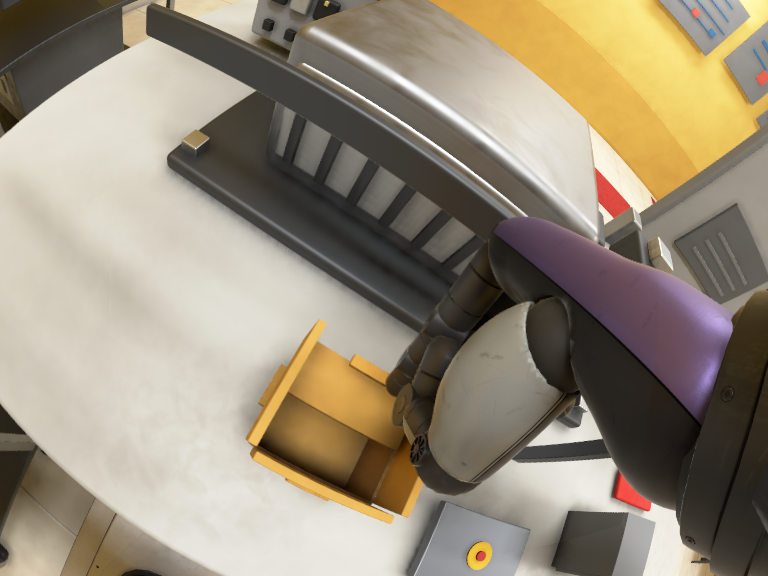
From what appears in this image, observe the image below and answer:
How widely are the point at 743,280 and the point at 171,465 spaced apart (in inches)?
89.80

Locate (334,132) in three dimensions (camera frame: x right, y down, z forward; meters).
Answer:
(-0.042, -0.133, 0.277)

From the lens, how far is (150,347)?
34.4 centimetres

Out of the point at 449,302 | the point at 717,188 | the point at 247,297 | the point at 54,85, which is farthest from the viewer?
the point at 717,188

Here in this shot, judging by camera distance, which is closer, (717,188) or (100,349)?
(100,349)

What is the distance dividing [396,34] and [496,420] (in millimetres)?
418

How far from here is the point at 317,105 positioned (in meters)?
0.261

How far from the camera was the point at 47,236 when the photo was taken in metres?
0.318

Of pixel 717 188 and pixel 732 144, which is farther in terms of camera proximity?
pixel 732 144

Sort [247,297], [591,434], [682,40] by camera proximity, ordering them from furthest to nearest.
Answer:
[682,40] → [591,434] → [247,297]

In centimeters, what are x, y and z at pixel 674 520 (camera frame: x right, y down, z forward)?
(85.4, 68.3, 60.9)

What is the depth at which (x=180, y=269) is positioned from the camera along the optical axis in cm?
39.5

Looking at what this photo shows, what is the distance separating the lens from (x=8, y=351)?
0.248 metres

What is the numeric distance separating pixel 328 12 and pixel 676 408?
0.713 metres

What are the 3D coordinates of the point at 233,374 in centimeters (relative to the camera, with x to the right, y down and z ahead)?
(-17.7, 10.2, 37.7)

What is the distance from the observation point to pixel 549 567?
1.395 feet

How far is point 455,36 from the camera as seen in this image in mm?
419

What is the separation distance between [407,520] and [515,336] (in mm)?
388

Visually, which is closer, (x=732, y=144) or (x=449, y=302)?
(x=449, y=302)

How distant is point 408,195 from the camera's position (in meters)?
0.399

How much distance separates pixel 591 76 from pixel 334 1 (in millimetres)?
4705

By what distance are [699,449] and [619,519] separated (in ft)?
1.833

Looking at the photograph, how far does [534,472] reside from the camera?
1.607ft
